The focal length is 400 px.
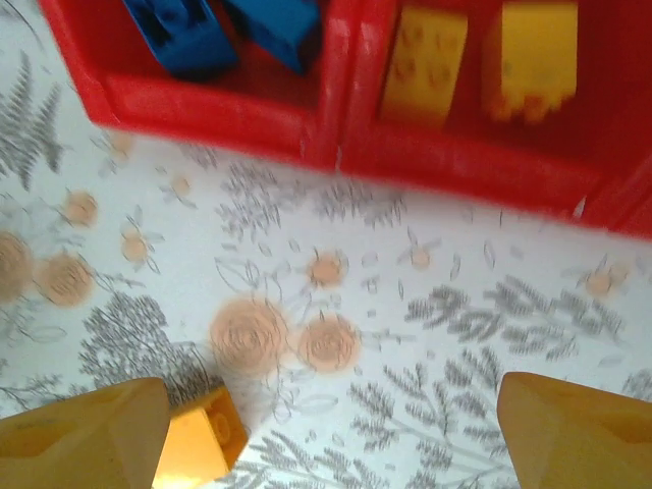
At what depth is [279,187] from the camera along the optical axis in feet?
0.690

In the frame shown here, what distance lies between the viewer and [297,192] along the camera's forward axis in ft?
0.688

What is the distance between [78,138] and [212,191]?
0.083m

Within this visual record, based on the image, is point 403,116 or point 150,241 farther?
point 150,241

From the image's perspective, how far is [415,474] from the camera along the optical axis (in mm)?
199

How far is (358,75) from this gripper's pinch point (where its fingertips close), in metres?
0.109

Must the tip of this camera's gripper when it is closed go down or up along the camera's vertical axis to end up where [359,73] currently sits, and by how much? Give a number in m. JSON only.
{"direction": "up", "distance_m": 0.097}

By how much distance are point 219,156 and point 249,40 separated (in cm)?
6.4

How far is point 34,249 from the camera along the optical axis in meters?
0.217

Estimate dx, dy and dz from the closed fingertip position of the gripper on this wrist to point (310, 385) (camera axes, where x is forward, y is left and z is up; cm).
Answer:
(11.1, 1.1, -3.7)

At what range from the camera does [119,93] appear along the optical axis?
0.570ft

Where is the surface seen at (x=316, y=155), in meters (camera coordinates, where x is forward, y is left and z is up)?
(0.173, 0.005, 0.039)

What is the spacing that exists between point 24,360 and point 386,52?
0.787 ft

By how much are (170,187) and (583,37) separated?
8.98 inches

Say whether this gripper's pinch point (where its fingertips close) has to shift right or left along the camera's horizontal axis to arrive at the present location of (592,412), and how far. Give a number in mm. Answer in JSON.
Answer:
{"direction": "right", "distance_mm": 46}

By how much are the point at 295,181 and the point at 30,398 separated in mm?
186

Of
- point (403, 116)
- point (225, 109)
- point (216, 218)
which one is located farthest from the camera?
point (216, 218)

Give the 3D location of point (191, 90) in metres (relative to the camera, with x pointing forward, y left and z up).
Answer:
(0.169, 0.059, 0.066)

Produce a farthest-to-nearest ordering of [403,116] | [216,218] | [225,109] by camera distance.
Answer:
1. [216,218]
2. [403,116]
3. [225,109]

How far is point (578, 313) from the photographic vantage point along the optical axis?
7.80 inches

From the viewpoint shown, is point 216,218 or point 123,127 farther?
point 216,218

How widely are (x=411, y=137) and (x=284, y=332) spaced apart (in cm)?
11.5

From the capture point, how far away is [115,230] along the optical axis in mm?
215

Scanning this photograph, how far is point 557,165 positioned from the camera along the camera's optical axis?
157 mm

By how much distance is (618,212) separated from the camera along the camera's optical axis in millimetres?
161

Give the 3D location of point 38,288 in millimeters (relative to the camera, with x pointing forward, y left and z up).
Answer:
(216, 160, -25)
